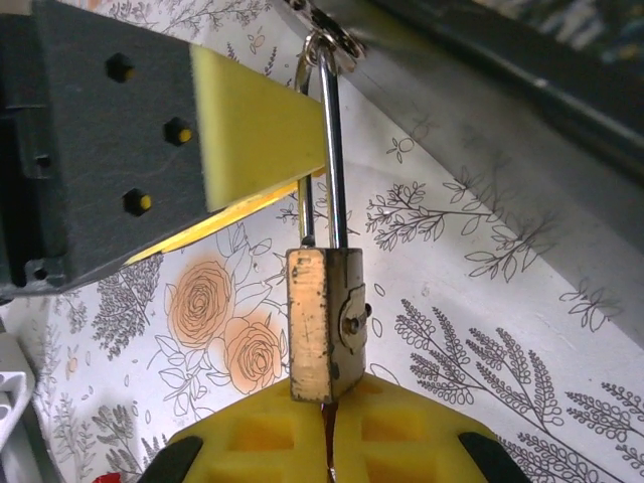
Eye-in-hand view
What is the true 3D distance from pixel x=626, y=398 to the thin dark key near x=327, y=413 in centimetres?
7.0
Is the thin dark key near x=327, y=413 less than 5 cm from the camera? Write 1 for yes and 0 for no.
0
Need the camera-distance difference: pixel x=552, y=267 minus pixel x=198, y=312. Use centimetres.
-6.9
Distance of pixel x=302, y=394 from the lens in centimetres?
7.2
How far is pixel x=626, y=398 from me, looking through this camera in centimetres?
8.8
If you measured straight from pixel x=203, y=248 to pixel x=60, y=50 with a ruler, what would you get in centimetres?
11.2
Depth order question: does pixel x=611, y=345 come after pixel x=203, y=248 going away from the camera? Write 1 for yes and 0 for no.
0
